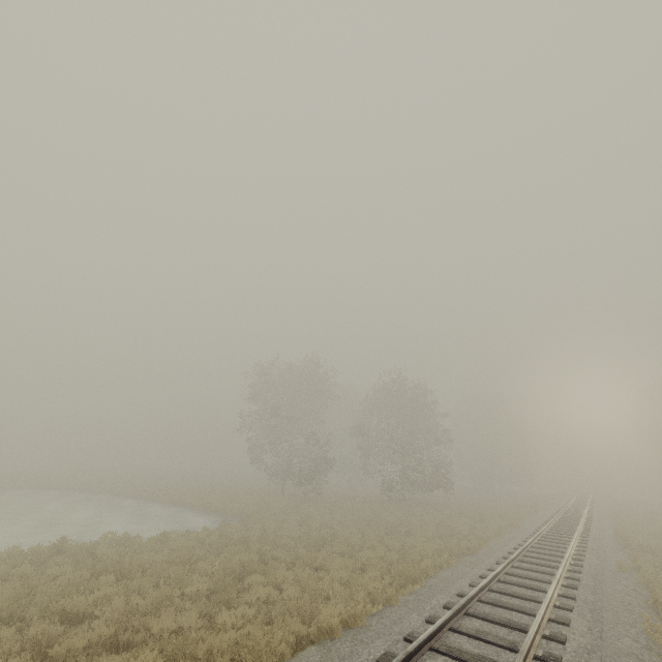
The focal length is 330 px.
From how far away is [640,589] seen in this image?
1112 centimetres

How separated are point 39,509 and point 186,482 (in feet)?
62.0

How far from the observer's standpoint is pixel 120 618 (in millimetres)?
7176

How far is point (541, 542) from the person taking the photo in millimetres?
15844

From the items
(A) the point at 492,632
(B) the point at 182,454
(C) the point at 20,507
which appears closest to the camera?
(A) the point at 492,632

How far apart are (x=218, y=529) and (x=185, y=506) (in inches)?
430

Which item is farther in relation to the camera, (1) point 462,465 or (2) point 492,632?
(1) point 462,465

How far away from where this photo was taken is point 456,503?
110 ft

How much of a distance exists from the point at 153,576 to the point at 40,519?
16.1m

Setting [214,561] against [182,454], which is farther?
[182,454]

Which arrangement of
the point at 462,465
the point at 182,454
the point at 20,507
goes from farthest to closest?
the point at 182,454 → the point at 462,465 → the point at 20,507

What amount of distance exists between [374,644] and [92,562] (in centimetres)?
931

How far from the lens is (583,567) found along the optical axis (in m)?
12.3

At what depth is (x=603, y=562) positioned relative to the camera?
1373 centimetres

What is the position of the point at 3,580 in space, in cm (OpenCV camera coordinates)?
(-959, 732, 970)

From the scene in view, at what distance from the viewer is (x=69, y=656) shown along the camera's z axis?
6086 millimetres

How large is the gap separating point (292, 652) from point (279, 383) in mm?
26887

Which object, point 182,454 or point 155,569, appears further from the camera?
point 182,454

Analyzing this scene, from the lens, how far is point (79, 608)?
24.9 ft

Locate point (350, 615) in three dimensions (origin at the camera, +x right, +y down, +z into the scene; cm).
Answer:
(44, 653, 759)

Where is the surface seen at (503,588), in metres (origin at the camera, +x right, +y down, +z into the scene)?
(4.96, 7.40, 9.53)
